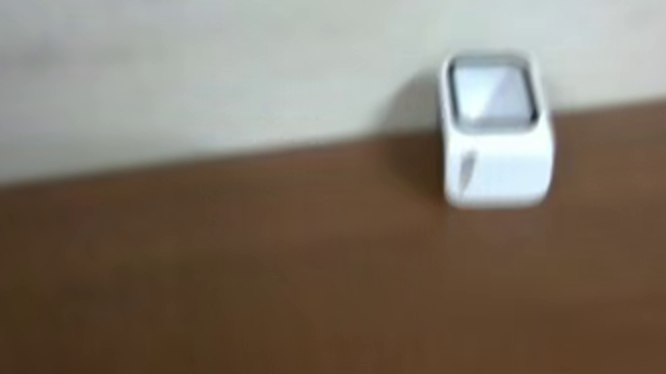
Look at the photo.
<question>How much distance lies between the spot at pixel (x=431, y=187) and the spot at pixel (x=321, y=99), point to point? Answer in cm. A rough figure will do. Digits only.</question>
<answer>14</answer>
<question>How much distance lies between the spot at pixel (x=57, y=25) and the spot at pixel (x=57, y=281), point to point? Answer in cm. A rough figure will do. Digits only.</question>
<answer>22</answer>
<question>How much distance lies between the spot at pixel (x=567, y=151) and the spot at pixel (x=209, y=343), point to point? Answer in cm. A rough figure will do. Digits only.</question>
<answer>38</answer>
